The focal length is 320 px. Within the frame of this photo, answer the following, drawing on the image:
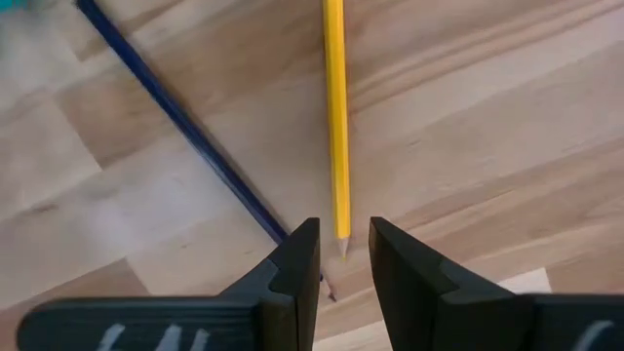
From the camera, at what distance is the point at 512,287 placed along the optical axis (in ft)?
0.523

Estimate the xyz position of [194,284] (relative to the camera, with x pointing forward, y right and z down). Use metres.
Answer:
(0.169, -0.066, 0.058)

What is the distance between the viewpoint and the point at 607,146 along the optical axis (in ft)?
0.449

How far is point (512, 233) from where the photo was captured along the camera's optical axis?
0.150 m

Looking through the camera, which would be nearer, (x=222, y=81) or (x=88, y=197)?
(x=222, y=81)

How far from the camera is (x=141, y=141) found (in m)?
0.147

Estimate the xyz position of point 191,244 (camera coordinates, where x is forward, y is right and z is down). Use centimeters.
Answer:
(16.2, -6.5, 3.5)

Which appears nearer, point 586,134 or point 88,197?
point 586,134

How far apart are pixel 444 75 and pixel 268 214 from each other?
100mm

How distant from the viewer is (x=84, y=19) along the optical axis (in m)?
0.133

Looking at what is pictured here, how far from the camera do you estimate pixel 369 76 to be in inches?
5.25

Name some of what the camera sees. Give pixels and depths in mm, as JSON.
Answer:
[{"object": "dark blue pencil", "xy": [185, 132], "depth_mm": 142}, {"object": "yellow pencil", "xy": [335, 116], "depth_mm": 134}]

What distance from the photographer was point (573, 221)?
147 millimetres

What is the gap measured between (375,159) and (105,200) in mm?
135

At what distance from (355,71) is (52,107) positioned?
0.140 metres

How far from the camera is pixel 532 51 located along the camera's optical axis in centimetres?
12.7

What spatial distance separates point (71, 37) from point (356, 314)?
188 mm
